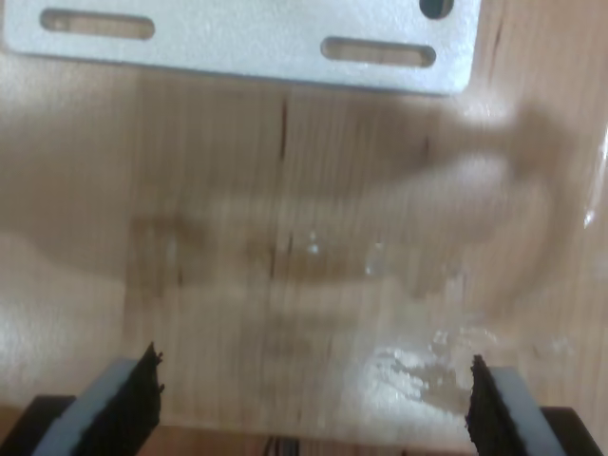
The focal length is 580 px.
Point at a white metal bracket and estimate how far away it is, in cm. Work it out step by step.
Location: (237, 43)
Edges: (9, 47), (473, 47)
Size in pixels = 473 − 9 = 464 px
Real size ≈ 12.6 cm
Depth = focal length × real size / size in pixels = 580 × 12.6 / 464 = 15.8 cm
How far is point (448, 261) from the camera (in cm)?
17.3
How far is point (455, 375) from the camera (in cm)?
17.8
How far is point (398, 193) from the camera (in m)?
0.169
